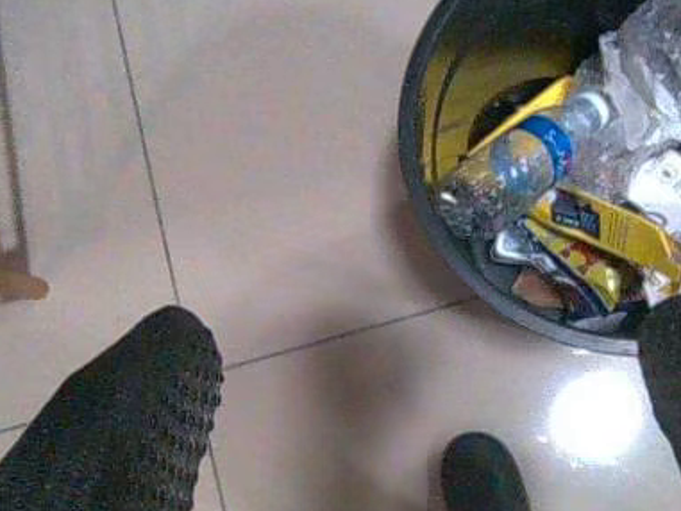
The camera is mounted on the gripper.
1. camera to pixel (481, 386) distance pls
I'd say 59.3 centimeters.
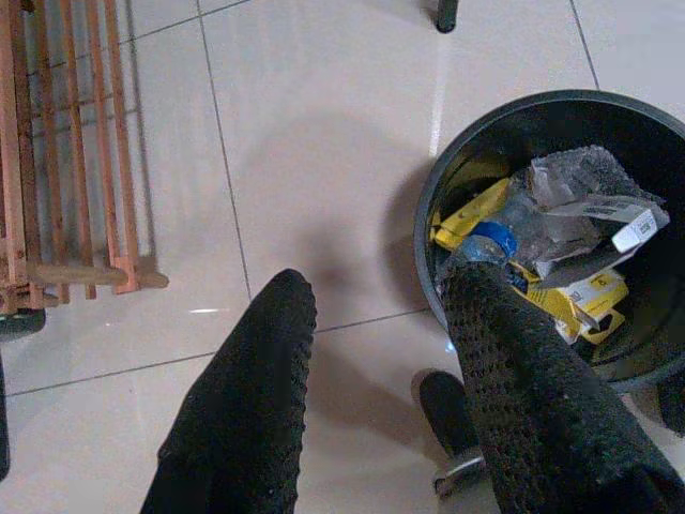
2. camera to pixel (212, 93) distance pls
I'd say 68.8 centimeters.
